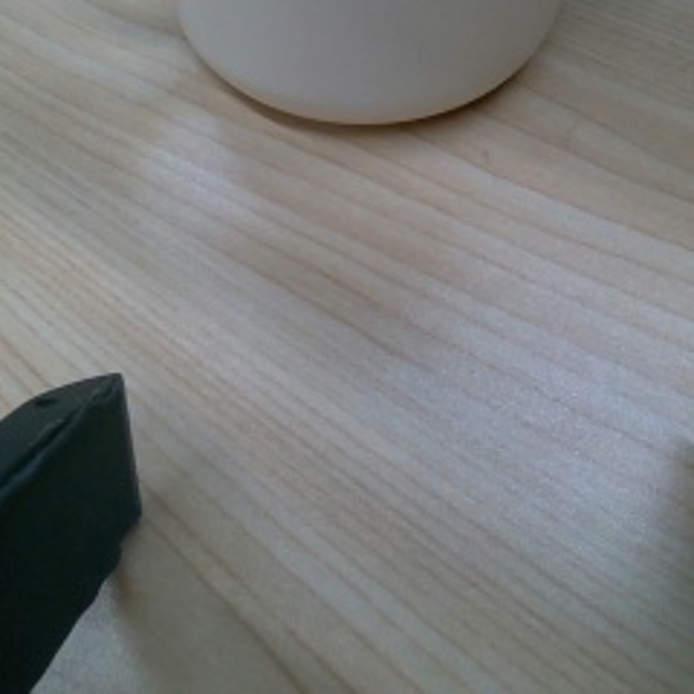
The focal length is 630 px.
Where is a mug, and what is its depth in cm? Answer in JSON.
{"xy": [345, 62], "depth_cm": 11.3}
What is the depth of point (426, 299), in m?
0.112
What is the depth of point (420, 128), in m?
0.130
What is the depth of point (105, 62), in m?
0.139
